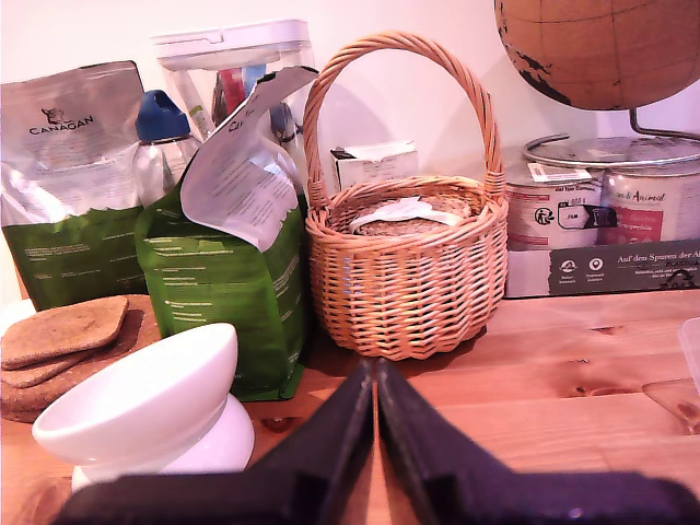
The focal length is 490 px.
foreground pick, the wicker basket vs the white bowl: The white bowl
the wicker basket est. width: 18.6cm
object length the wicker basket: 26.1cm
